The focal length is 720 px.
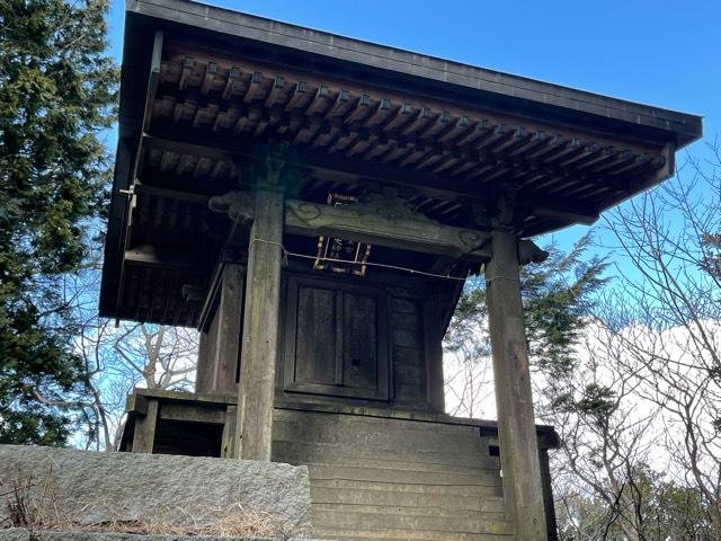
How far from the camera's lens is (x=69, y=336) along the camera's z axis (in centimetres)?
1430

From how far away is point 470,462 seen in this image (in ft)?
24.3

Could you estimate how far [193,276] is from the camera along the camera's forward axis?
1014cm

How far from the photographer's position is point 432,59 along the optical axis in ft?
20.8

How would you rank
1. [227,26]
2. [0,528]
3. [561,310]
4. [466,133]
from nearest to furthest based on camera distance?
[0,528] < [227,26] < [466,133] < [561,310]

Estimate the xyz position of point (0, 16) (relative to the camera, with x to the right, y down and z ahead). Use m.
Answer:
(-6.11, -4.31, 12.29)

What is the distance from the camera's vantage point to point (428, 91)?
21.1ft

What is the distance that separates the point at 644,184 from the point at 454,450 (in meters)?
3.36

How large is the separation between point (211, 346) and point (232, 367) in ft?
5.12

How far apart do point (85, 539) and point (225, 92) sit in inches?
163

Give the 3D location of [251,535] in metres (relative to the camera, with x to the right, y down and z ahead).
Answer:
(-0.47, 1.14, 3.12)

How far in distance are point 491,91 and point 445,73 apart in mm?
453

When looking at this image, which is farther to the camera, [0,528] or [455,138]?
[455,138]

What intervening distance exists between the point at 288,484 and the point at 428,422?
4263 mm

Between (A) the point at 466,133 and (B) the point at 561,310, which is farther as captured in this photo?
(B) the point at 561,310

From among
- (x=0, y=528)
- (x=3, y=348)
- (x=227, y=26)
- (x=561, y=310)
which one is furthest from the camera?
(x=561, y=310)

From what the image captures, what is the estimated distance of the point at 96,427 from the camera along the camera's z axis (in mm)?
15008

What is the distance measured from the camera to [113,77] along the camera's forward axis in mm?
15312

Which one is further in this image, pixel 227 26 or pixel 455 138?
pixel 455 138

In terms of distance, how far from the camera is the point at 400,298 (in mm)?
9086

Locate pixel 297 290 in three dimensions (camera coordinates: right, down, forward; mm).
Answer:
(-746, 235, 8641)

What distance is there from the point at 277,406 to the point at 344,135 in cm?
281

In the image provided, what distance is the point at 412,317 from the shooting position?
9.10m
